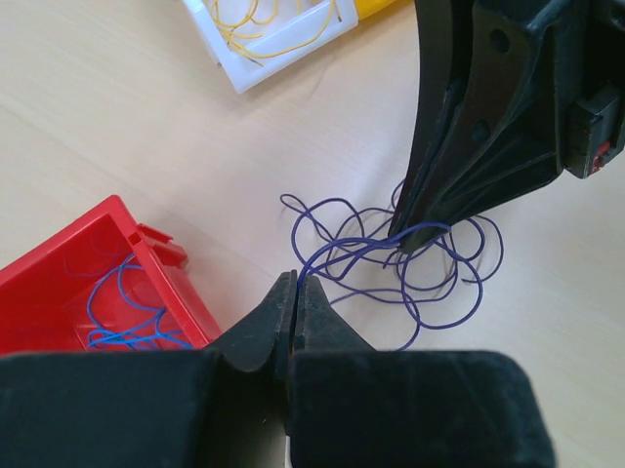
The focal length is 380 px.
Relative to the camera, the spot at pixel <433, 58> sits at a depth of 0.133 m.
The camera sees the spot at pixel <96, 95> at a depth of 0.349 m.
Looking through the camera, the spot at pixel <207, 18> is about 0.277 m away.
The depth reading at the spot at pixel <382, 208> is 0.316 m.
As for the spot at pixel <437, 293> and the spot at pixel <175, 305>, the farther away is the spot at pixel <437, 293>.
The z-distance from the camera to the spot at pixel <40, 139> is 0.342 m.
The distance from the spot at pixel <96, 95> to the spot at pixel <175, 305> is 0.240 m.
